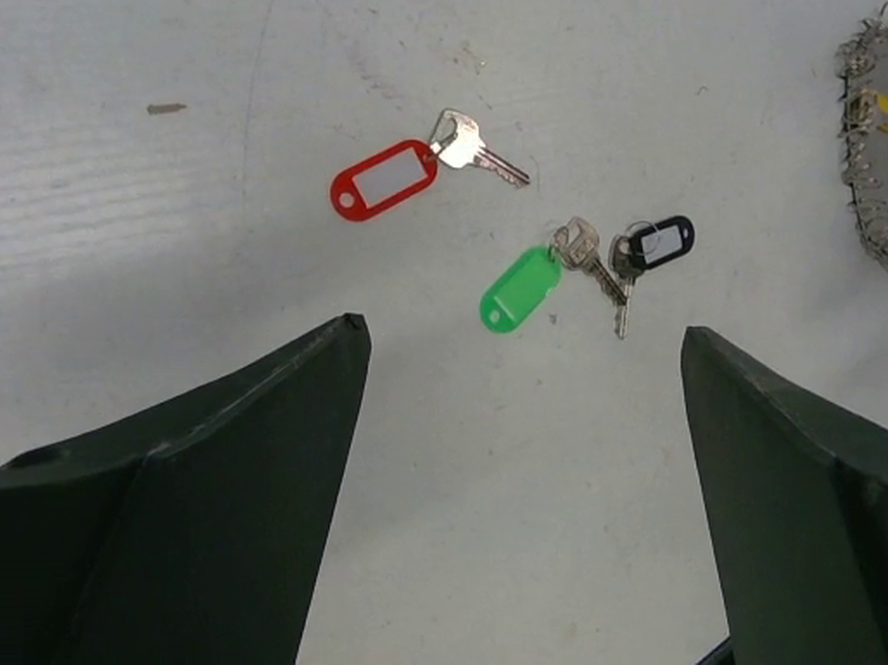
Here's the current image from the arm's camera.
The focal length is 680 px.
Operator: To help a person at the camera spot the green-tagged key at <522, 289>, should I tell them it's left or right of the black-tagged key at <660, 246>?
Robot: left
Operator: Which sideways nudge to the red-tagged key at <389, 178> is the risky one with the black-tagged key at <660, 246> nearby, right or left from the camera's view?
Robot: right
